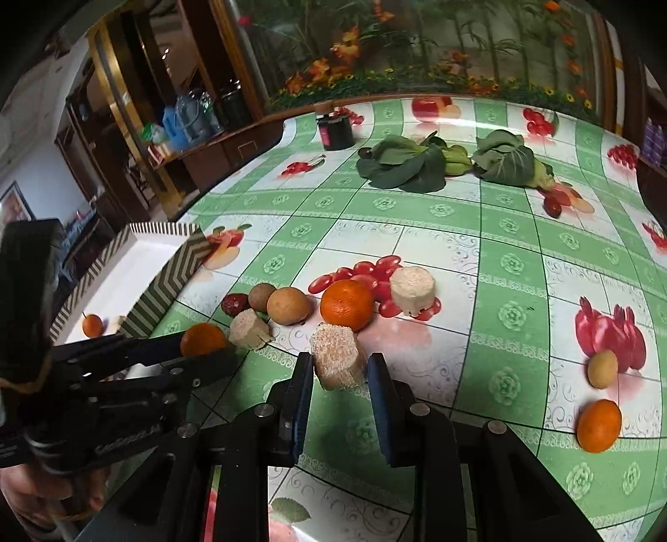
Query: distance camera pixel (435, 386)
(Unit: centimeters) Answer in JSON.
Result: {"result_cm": 12.9}
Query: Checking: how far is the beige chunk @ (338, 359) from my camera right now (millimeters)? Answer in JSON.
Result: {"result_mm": 117}
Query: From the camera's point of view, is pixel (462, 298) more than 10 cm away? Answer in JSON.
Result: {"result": true}
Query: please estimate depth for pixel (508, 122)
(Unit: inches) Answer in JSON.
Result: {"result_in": 11.4}
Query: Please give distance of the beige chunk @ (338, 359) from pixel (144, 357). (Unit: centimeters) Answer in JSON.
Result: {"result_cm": 13.9}
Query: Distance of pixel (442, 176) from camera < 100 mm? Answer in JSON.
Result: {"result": false}
